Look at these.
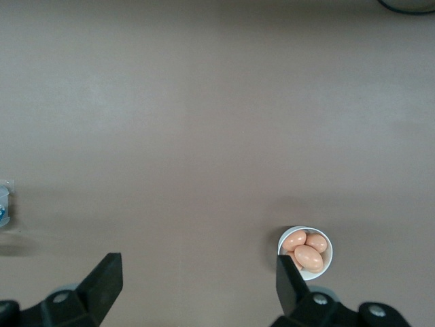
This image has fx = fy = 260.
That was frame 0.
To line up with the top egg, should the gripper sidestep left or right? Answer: right
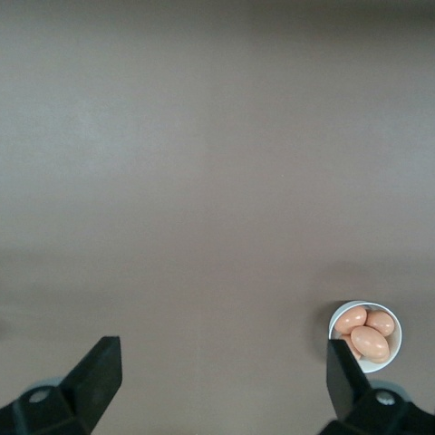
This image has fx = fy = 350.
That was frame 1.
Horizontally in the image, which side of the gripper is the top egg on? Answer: right
